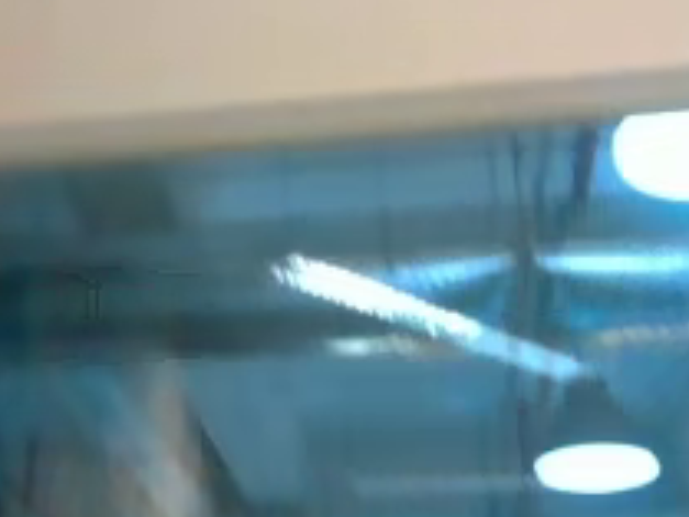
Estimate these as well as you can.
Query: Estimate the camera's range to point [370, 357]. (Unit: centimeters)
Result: The depth is 114.7 cm.
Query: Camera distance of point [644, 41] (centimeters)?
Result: Somewhere near 118.3 cm.
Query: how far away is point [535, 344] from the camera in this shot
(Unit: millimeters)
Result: It's about 1146 mm away.
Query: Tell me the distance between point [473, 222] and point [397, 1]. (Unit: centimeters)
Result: Somewhere around 26.6 cm.
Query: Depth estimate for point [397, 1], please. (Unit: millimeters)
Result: The camera is 1225 mm from point [397, 1].
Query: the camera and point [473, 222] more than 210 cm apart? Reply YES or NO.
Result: NO
